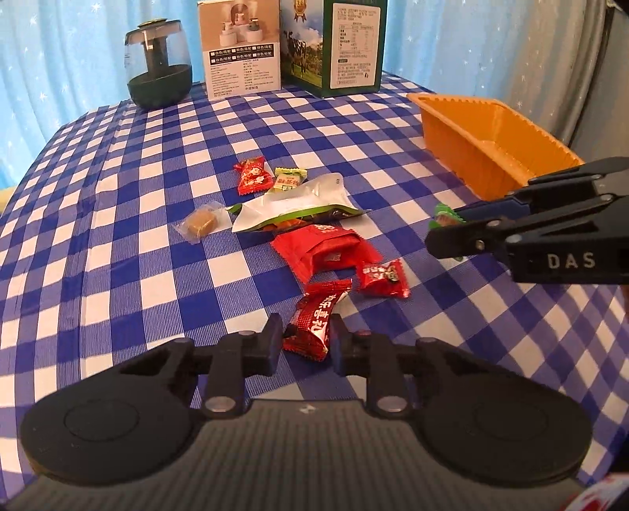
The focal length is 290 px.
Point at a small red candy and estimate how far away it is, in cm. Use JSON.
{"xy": [381, 277], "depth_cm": 18.6}
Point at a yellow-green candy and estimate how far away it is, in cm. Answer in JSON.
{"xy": [289, 179], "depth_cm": 26.5}
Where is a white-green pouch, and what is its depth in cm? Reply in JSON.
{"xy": [295, 204], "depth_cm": 22.8}
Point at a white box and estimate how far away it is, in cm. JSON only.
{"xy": [240, 47], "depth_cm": 38.9}
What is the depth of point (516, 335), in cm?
17.2
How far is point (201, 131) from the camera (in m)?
0.350
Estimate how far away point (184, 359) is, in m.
0.081
